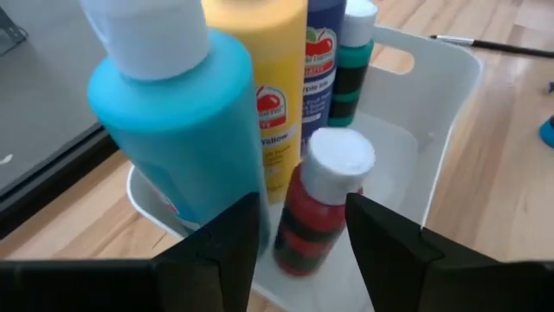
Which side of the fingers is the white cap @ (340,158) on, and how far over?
Right 13 millimetres.

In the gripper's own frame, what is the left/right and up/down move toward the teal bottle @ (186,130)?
Left 34 millimetres, up 38 millimetres.

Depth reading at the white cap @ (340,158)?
Approximately 105 millimetres.

